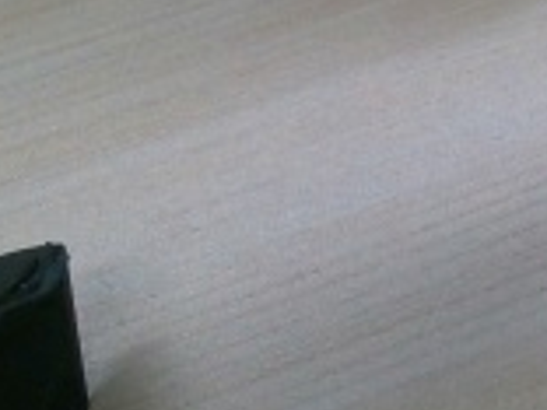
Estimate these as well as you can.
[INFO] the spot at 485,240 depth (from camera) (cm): 11
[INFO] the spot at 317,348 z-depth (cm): 10
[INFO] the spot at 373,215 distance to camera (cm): 11
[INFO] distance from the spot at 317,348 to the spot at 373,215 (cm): 2
